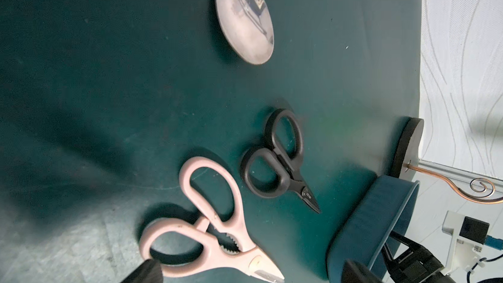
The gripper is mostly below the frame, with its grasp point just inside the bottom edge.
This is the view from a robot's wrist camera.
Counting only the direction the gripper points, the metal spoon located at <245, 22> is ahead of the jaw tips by 3 inches.
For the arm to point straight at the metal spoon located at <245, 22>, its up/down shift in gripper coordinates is 4 inches up.
